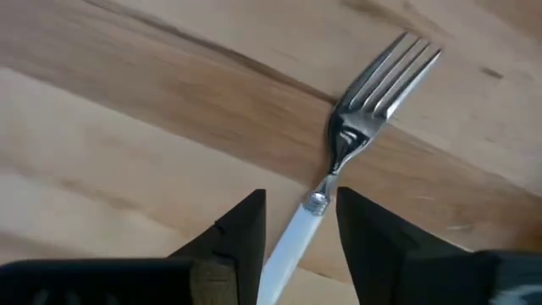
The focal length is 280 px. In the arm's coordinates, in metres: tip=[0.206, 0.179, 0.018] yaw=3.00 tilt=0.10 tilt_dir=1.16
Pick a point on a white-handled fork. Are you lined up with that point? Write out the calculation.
White-handled fork: pixel (356, 148)
Going straight down, the gripper lands at: (299, 168)
Error right in the picture ≈ 0.026 m
Error up in the picture ≈ 0.011 m
Picture right, in the arm's axes = (cos(yaw), sin(yaw)) = (cos(3.00), sin(3.00)) = (-0.990, 0.141)
Picture up, in the arm's axes = (-sin(yaw), cos(yaw)) = (-0.141, -0.990)
Move = error right * picture right + error up * picture up = 0.026 * (-0.990, 0.141) + 0.011 * (-0.141, -0.990) = (-0.027, -0.007) m
Target = tip + move = (0.206, 0.179) + (-0.027, -0.007) = (0.179, 0.172) m
Length of the move = sqrt((-0.027)^2 + (-0.007)^2) = 0.028 m
Lined up (within 0.02 m)? 0.028 >= 0.02, so no
